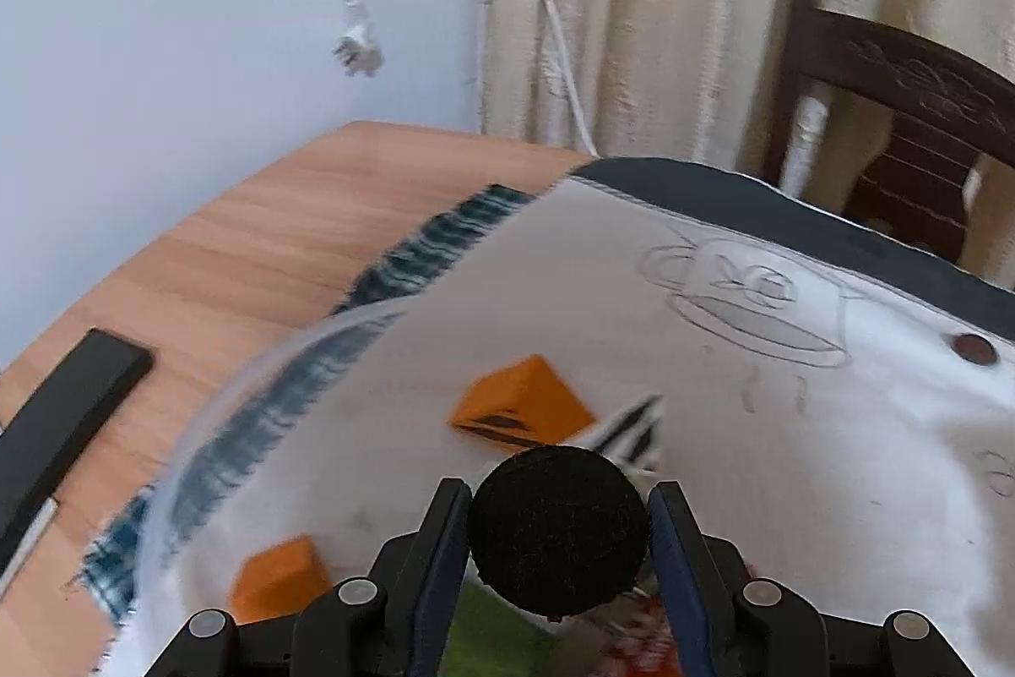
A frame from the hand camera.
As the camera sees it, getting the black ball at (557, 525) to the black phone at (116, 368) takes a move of 0.237 meters left, 0.031 meters up and 0.093 meters forward.
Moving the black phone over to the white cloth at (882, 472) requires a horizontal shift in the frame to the right.
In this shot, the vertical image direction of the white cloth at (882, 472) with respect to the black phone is down.
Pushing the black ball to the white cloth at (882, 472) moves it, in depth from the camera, farther
